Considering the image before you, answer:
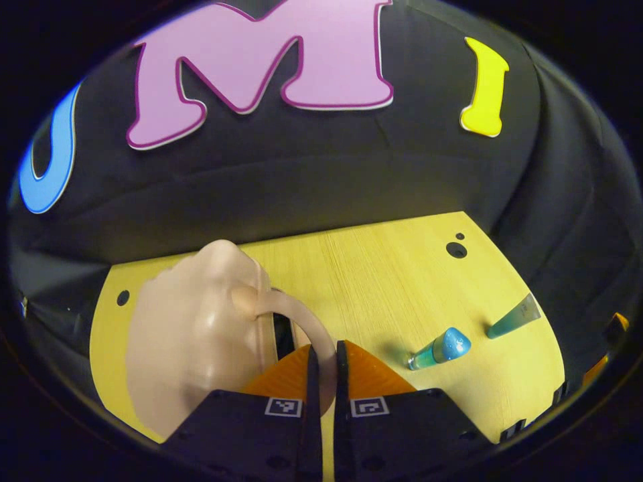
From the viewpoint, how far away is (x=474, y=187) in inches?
17.74

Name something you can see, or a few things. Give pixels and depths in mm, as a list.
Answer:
- wooden table (382, 281): 414 mm
- pink suitcase (188, 335): 123 mm

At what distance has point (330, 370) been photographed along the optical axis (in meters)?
0.103

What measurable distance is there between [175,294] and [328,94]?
1.014 feet

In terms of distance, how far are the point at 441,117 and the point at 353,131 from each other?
16.9 cm

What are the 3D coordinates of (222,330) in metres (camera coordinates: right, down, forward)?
(-0.073, 0.073, 0.134)

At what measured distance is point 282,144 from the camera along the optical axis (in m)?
0.282

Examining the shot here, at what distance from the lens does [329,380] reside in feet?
0.316

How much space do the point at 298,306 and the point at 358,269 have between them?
318 millimetres

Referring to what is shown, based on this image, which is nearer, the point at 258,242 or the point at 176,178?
the point at 176,178

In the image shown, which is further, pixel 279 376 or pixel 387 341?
pixel 387 341

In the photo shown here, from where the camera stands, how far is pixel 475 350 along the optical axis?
26.8 centimetres

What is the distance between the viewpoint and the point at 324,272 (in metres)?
0.442

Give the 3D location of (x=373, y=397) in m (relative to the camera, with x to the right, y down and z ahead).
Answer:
(0.020, 0.073, 0.065)

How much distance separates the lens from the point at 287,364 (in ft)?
0.330

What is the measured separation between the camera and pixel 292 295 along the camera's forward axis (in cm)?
40.5

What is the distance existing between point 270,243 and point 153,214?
0.283 metres

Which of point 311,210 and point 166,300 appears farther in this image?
point 311,210
